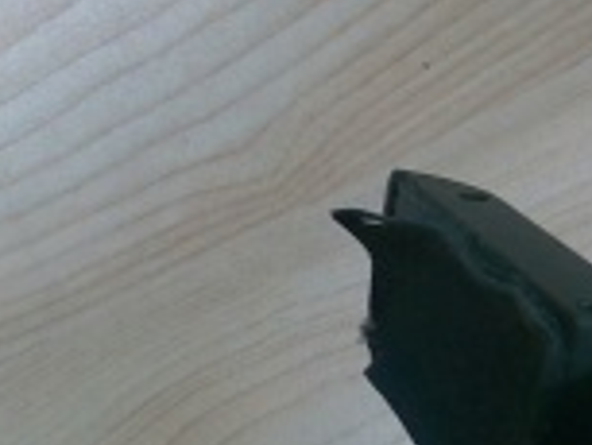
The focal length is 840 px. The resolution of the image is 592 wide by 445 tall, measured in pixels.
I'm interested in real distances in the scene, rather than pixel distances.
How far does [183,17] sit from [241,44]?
0.015 metres

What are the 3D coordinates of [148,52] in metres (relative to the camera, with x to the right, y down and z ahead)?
(-0.035, -0.041, 0.201)

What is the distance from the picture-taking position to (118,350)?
0.188 meters

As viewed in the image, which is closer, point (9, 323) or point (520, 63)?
point (9, 323)

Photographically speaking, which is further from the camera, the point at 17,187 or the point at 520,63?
the point at 520,63

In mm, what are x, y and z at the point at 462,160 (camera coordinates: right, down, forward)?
(36, -14, 207)

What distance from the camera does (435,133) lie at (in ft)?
0.679

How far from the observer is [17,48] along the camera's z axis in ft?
0.646

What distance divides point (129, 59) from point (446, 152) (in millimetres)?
77

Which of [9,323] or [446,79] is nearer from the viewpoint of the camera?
[9,323]

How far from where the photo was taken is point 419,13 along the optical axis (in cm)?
21.1

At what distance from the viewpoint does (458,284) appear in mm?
98

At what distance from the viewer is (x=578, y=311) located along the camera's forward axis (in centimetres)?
8.4

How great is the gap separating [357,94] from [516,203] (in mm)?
43

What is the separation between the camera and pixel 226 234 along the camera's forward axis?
0.644ft

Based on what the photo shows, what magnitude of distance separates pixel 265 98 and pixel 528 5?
2.55 inches

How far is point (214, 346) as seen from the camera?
0.629ft

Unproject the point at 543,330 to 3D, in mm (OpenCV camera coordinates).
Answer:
(22, 10, 85)

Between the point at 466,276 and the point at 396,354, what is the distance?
24 mm

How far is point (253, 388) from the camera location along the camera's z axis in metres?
0.191

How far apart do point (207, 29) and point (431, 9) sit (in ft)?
0.173
